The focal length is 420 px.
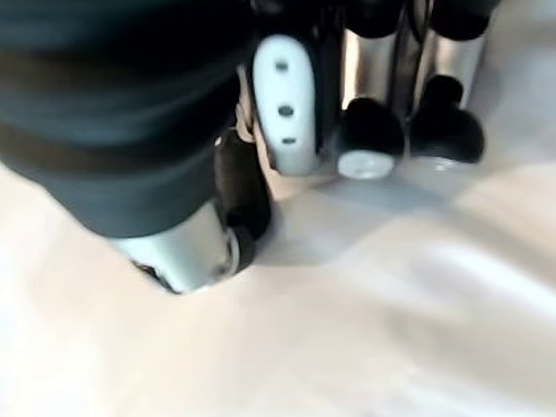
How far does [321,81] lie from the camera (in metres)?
0.096

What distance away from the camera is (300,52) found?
87mm

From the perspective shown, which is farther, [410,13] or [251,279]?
[251,279]

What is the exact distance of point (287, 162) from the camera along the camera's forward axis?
121 mm

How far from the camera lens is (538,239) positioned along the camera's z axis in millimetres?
118

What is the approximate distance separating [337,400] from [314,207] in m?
0.061

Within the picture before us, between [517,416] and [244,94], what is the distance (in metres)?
0.121

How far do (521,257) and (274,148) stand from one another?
0.077m

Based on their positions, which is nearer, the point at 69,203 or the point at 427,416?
the point at 69,203

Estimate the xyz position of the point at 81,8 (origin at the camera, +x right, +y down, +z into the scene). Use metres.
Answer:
(-0.022, -0.023, 0.048)

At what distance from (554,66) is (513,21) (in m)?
0.018

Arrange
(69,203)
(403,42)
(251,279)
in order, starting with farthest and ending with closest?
(251,279) > (403,42) > (69,203)

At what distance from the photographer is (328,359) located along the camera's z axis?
0.137 metres

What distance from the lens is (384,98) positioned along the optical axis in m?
0.112

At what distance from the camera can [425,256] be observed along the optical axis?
0.413 feet

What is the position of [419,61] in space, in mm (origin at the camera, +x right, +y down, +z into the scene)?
(39, -41, 110)

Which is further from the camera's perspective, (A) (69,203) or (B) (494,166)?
(B) (494,166)

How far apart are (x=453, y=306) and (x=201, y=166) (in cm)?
9.0

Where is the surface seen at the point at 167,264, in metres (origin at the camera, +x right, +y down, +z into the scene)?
(-0.026, 0.013, 0.100)

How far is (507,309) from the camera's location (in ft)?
0.389

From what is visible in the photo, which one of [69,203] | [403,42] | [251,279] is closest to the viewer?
[69,203]

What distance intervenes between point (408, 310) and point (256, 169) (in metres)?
0.066

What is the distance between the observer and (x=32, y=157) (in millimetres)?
67
